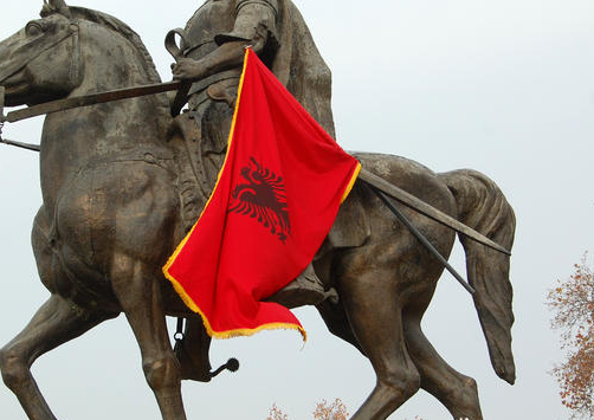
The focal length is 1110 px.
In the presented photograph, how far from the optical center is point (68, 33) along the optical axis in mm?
7139

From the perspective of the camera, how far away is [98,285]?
6721 millimetres

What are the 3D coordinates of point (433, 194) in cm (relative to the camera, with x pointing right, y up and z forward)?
(92, 10, 752)

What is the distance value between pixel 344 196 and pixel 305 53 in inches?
46.3

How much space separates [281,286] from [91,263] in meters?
1.15

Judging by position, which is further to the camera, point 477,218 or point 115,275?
point 477,218

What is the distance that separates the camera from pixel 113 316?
7.20 metres

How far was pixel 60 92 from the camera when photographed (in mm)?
7116

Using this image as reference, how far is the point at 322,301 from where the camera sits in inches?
278

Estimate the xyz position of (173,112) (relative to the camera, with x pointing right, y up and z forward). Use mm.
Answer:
(-791, 621, 7058)

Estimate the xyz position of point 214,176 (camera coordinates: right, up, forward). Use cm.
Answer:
(-52, 21, 692)

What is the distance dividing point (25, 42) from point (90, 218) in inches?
53.4

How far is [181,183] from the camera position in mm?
6851

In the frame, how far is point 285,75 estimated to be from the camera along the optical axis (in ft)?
24.6

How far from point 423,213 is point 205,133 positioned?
1.53 meters

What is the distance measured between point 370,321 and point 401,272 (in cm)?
45

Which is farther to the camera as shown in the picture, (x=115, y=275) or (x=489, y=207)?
(x=489, y=207)

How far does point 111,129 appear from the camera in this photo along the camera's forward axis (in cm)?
693

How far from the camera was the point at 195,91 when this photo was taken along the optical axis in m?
7.40

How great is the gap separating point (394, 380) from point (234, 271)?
1265 millimetres
